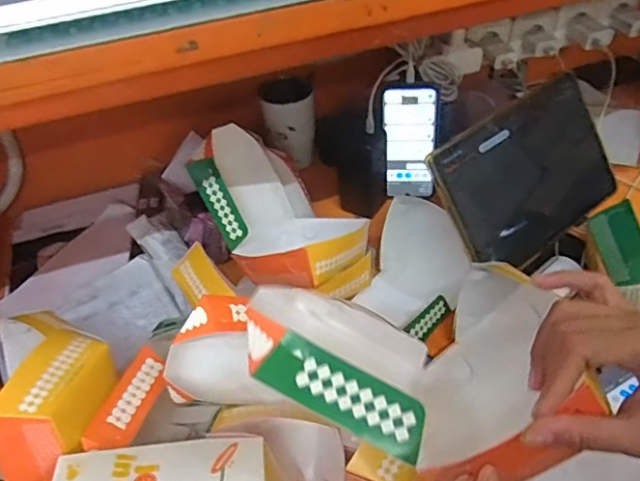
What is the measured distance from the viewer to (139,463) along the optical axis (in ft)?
1.347

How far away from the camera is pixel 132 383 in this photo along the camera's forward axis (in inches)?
19.09

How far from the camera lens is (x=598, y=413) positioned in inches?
10.87

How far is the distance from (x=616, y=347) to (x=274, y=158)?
0.478 m

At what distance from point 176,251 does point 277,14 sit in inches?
16.88

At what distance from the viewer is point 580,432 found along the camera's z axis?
265 mm

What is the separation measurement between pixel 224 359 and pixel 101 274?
0.316m

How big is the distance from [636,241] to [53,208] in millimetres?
783

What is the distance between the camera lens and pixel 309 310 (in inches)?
16.22

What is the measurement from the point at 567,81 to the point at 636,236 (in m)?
0.225

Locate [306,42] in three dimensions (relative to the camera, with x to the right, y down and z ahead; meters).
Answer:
(-0.010, -0.140, 0.390)

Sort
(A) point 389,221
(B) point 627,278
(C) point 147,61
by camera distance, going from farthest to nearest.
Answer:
(A) point 389,221 → (B) point 627,278 → (C) point 147,61

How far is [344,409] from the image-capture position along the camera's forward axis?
0.317m

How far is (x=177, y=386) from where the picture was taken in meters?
0.474

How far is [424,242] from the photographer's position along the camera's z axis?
69.7 cm

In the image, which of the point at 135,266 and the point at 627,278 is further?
the point at 135,266

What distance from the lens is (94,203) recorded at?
845mm

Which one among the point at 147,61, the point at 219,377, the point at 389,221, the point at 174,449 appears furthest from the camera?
the point at 389,221

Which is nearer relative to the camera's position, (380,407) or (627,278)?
(380,407)

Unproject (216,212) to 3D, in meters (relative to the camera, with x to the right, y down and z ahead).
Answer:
(-0.115, -0.031, 0.613)

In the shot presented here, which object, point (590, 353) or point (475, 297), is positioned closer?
point (590, 353)

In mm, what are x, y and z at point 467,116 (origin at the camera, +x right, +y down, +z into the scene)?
(243, -204, 907)

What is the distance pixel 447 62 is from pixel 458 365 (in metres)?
0.535
